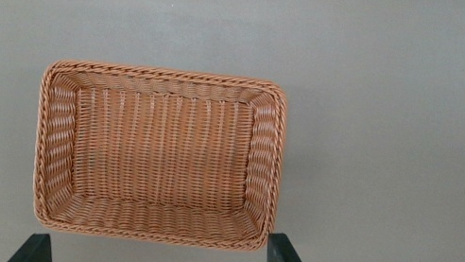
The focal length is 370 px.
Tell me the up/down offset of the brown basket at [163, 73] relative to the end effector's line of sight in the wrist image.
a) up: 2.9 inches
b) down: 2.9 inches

a

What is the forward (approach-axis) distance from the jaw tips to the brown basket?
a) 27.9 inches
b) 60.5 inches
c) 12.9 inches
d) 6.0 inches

c

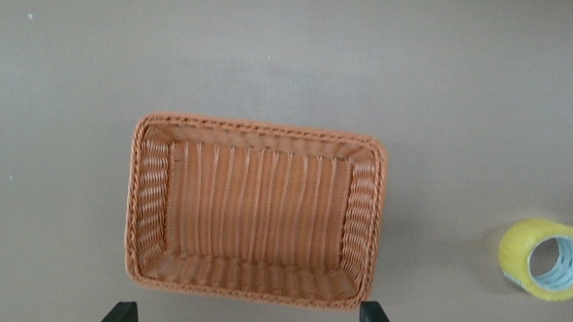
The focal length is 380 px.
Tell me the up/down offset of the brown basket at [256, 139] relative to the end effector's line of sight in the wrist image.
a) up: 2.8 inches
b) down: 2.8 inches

a

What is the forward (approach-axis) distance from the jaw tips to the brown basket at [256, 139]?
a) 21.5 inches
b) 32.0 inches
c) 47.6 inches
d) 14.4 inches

d

